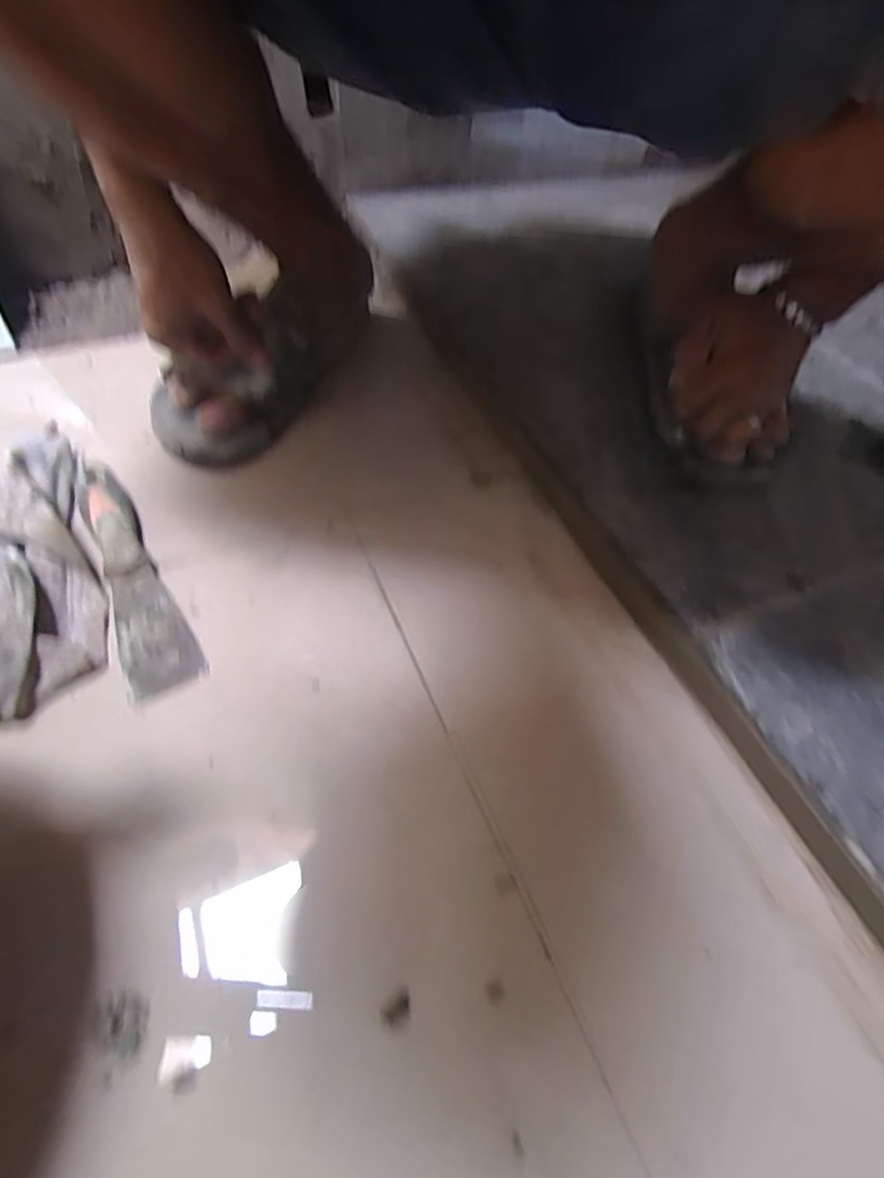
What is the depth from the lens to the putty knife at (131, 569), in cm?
37.4
